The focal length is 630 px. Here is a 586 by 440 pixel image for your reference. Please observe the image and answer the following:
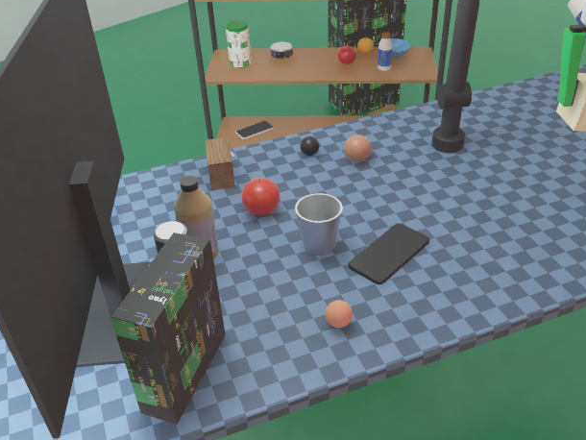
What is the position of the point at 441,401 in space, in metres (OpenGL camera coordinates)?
(0.444, -0.541, -1.896)

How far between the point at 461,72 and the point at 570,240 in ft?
1.282

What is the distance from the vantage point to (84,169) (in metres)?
0.878

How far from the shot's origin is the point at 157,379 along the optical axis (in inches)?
32.31

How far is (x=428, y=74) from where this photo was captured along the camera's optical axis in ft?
7.322

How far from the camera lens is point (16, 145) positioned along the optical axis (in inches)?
26.98

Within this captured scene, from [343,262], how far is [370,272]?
5.7 centimetres

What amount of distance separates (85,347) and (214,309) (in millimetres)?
219

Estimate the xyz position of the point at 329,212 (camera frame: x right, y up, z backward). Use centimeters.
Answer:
(6.5, 1.3, -114.8)

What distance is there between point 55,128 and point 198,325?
0.327 m

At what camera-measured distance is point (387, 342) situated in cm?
97.6

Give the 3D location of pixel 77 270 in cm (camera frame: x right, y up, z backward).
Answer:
(-29.5, -6.9, -86.4)

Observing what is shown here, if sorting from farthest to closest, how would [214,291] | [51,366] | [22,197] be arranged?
[214,291]
[51,366]
[22,197]

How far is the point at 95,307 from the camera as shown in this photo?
1044 millimetres

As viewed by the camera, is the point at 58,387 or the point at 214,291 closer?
the point at 58,387

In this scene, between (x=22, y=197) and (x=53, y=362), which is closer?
(x=22, y=197)

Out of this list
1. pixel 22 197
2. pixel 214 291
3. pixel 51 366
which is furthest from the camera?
pixel 214 291

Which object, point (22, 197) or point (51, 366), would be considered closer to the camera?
point (22, 197)

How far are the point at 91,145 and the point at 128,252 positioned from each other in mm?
250

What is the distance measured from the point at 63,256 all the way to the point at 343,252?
1.667 feet

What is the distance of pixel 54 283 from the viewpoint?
0.768 m

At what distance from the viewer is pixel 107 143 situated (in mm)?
1088

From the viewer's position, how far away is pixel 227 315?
103.3 cm
